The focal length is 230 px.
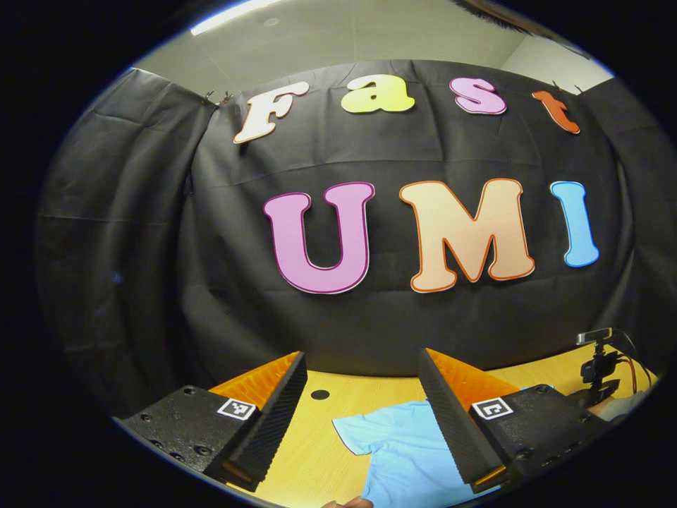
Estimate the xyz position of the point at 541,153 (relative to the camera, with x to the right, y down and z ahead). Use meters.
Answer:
(0.611, -0.366, 0.410)

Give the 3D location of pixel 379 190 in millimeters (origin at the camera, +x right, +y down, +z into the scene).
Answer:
(96, -176, 525)

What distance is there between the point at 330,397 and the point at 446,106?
3.454 feet

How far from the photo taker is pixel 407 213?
499 millimetres

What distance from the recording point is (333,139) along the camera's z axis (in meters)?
0.59

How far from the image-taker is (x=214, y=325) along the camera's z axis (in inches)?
26.02

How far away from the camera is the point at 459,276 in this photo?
46.5 cm

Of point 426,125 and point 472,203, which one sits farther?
point 426,125

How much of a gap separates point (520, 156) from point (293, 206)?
684 millimetres

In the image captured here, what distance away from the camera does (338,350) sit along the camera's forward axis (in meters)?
0.58

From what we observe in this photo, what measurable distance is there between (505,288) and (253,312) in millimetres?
701

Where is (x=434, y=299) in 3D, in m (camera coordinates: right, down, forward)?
(0.224, 0.123, 0.489)

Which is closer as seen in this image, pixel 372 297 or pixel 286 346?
pixel 372 297

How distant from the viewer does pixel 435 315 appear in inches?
19.31

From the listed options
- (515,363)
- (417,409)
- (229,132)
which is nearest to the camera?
(417,409)

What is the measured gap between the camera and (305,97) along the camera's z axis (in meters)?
0.66

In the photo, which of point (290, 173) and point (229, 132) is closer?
point (290, 173)

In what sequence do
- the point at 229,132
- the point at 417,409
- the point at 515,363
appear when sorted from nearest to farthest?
the point at 417,409, the point at 515,363, the point at 229,132

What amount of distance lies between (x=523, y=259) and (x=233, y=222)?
821mm

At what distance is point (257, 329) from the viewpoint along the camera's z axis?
0.64 meters

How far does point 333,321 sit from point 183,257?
611 millimetres

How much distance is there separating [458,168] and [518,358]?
638 millimetres

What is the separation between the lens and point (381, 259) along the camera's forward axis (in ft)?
1.70
